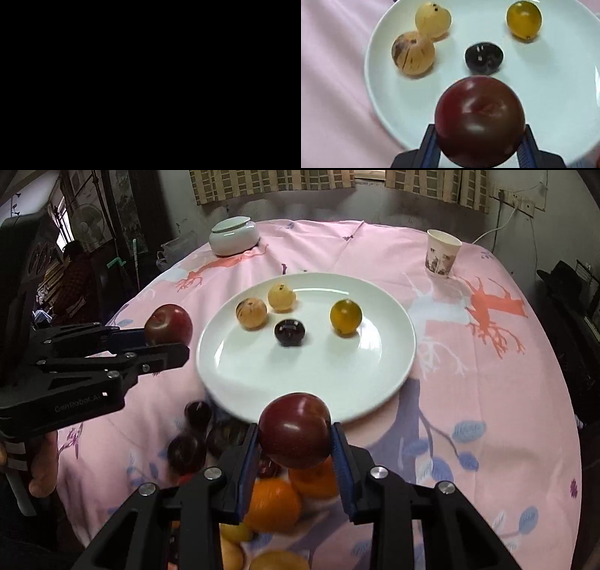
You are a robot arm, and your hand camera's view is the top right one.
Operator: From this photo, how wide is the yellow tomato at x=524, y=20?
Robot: about 3.9 centimeters
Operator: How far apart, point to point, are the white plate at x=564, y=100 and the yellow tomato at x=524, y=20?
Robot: about 9.3 centimeters
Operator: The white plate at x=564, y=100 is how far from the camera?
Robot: about 24.9 centimeters
